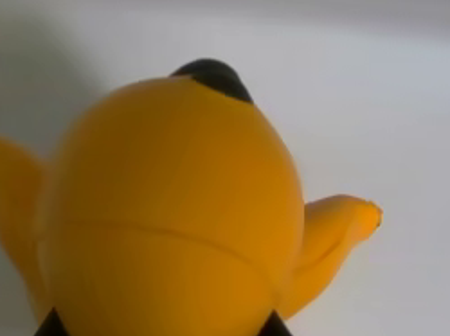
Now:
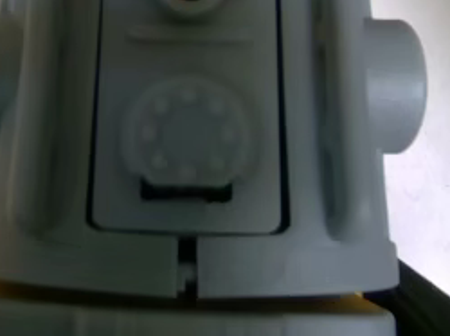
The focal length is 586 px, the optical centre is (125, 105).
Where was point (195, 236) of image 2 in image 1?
moved
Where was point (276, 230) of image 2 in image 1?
out of view
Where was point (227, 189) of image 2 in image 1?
moved
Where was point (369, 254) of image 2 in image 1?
out of view
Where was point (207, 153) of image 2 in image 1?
out of view
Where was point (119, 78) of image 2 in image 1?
out of view
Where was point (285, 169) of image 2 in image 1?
out of view
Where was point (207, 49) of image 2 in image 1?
out of view
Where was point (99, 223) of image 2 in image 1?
moved
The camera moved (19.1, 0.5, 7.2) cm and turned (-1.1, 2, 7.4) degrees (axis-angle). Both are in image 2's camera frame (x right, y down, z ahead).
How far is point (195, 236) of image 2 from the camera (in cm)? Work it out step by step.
Match in image 1: it moved, so can't triangulate
Depth: about 7.1 cm
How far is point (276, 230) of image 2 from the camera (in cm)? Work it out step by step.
Match in image 1: out of view, so can't triangulate
Depth: about 7.1 cm
